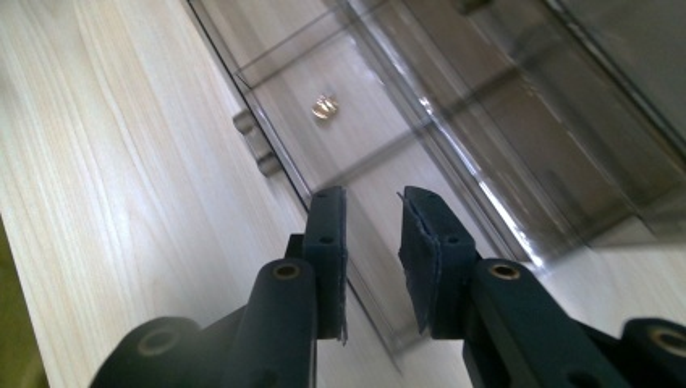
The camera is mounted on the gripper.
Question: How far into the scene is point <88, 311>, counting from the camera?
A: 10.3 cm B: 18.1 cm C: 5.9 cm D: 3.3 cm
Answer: B

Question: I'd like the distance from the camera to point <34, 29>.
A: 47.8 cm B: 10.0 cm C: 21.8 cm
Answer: C

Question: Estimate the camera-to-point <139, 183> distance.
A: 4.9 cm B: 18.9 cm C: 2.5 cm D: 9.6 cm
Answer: B

